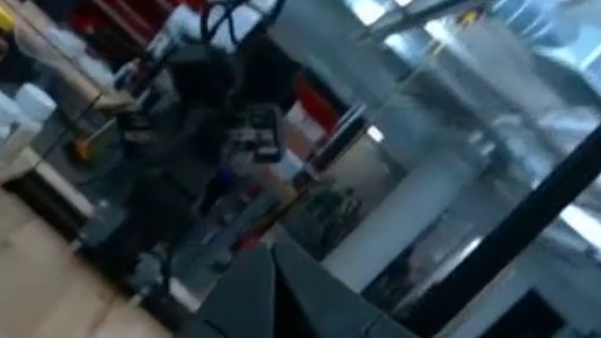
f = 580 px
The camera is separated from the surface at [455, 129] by 4797 millimeters.
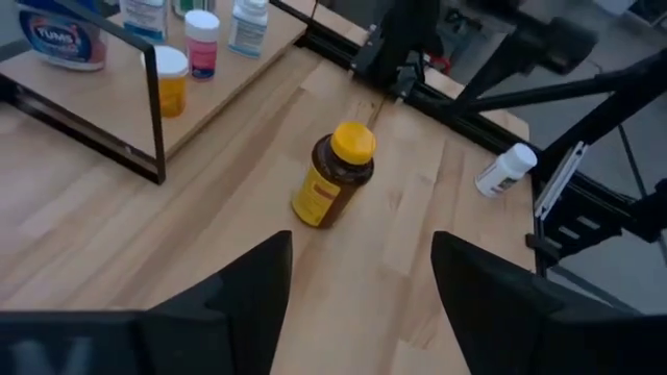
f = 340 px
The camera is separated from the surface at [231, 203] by 408 millimeters.
